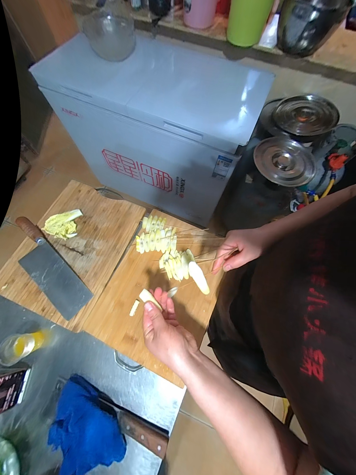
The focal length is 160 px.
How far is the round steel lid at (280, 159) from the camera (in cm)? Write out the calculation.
Edges: (253, 161), (315, 161)
Real span ≈ 29.8 cm
Span in pixels = 315 − 253 = 62 px
Depth = focal length × real span / span in pixels = 160 × 29.8 / 62 = 76.9 cm
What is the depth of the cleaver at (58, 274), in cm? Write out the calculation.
Edges: (15, 220), (85, 306)
Real span ≈ 30.9 cm
Span in pixels = √((85 − 15)² + (306 − 220)²) = 111 px
Depth = focal length × real span / span in pixels = 160 × 30.9 / 111 = 44.5 cm
